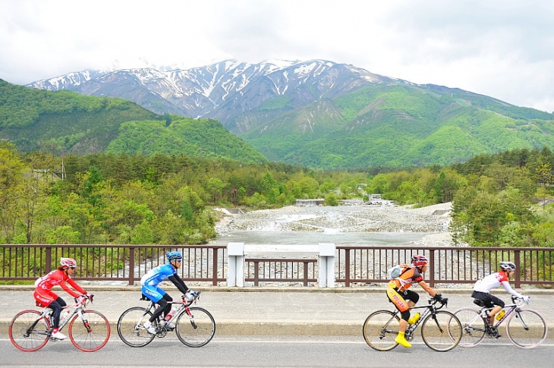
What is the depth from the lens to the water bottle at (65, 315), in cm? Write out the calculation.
Edge pixels: (69, 307), (59, 325)
Actual span across the line of sight ~ 33.7 cm
Span in pixels = sqrt((69 - 59)**2 + (325 - 307)**2) = 21 px
Focal length ~ 460 px
Distance = focal length * actual span / span in pixels = 460 * 33.7 / 21 = 738.2 cm
